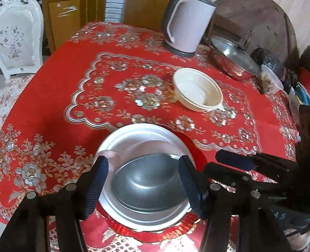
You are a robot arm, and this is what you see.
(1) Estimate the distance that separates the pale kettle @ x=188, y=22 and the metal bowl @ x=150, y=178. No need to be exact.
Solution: Going straight from the pale kettle @ x=188, y=22 to the metal bowl @ x=150, y=178 covers 19 in.
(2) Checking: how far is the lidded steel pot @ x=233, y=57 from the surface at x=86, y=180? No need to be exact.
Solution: Straight-line distance, the lidded steel pot @ x=233, y=57 to the surface at x=86, y=180: 29 in.
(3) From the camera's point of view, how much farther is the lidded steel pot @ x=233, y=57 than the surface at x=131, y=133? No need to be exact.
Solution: The difference in camera distance, the lidded steel pot @ x=233, y=57 minus the surface at x=131, y=133, is 15 in.
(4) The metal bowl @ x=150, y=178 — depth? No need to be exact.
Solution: The metal bowl @ x=150, y=178 sits 6 in from the camera.
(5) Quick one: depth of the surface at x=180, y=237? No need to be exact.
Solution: The distance between the camera and the surface at x=180, y=237 comes out to 9 in.
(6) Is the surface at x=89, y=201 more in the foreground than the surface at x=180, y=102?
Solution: Yes.
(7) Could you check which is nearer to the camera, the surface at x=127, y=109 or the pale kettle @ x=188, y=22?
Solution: Between the surface at x=127, y=109 and the pale kettle @ x=188, y=22, the lens is nearest to the surface at x=127, y=109.
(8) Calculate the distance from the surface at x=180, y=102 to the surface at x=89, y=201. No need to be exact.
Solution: Taking depth into account, the surface at x=180, y=102 and the surface at x=89, y=201 are 13 in apart.
